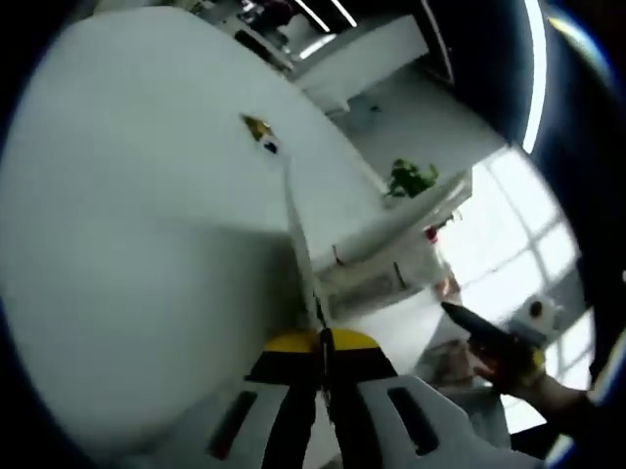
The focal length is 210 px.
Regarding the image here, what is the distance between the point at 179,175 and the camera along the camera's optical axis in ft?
0.448

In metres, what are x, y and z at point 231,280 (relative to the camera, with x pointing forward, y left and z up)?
(0.135, 0.061, -0.033)

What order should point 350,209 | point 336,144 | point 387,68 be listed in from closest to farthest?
point 350,209
point 336,144
point 387,68

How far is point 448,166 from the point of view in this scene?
2.201 metres

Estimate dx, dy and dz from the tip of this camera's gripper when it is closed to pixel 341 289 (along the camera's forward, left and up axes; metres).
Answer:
(0.082, -0.027, -0.006)

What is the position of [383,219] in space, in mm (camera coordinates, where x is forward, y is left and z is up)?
(186, -61, 13)

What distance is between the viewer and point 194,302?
0.105 meters

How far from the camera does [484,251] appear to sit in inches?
70.22

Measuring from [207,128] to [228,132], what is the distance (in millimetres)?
34

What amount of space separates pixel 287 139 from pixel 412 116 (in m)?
3.115

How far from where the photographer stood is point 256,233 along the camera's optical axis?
0.592 ft

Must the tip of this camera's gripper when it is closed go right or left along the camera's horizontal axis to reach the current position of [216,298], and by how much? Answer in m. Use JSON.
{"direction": "left", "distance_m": 0.063}

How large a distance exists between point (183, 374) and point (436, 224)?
24.9cm

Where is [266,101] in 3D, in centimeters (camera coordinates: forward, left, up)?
(39.6, 11.7, 30.4)

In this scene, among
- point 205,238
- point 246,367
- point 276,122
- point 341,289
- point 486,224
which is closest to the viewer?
point 246,367

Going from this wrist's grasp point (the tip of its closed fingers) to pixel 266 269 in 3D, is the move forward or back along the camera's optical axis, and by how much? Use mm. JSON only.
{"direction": "forward", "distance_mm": 43}

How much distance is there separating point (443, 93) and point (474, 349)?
12.105ft

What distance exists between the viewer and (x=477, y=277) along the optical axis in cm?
178.1

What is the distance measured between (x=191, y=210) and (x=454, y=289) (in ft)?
4.969

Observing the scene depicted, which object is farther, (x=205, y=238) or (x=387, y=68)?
(x=387, y=68)

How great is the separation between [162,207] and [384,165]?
2.966 m

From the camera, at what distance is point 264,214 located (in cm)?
20.4

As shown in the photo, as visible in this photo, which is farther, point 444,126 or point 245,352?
point 444,126

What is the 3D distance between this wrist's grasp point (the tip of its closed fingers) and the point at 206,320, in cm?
6.7

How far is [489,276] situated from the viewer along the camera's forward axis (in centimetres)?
169.0

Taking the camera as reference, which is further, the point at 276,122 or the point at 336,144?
the point at 336,144

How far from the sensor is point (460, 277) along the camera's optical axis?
75.19 inches
